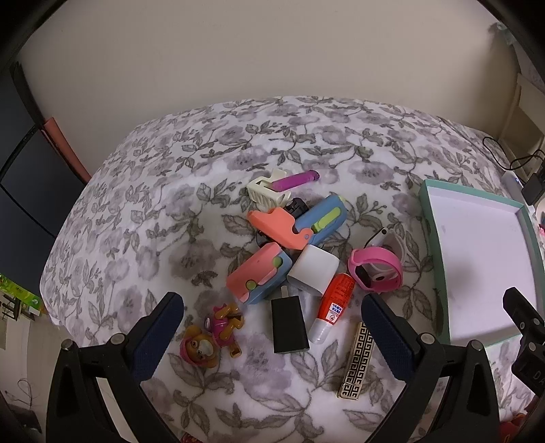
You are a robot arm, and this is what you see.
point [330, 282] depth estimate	20.3 centimetres
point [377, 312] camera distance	9.0 centimetres
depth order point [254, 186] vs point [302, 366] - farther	point [254, 186]
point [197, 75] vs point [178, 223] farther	point [197, 75]
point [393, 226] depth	24.1 centimetres
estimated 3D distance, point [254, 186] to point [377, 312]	22.2 centimetres
